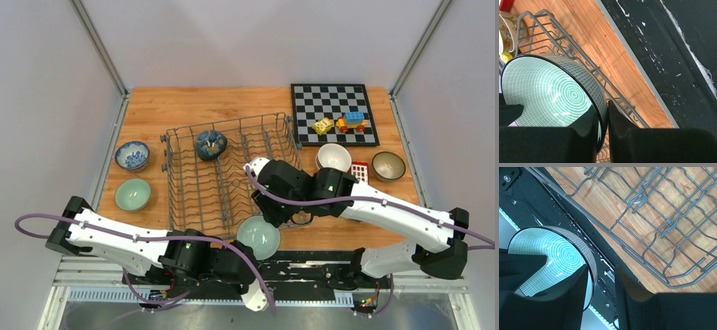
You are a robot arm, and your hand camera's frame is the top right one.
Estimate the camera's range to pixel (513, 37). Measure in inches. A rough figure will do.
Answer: It's 16 inches away.
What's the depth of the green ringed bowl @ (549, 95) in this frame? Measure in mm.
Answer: Approximately 166 millimetres.
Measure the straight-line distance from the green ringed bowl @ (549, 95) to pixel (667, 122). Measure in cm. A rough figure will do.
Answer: Around 25 centimetres.
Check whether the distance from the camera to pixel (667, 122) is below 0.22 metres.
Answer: no
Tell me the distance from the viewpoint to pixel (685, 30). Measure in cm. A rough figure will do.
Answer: That's 22 centimetres.
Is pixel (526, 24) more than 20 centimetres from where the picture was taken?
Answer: yes
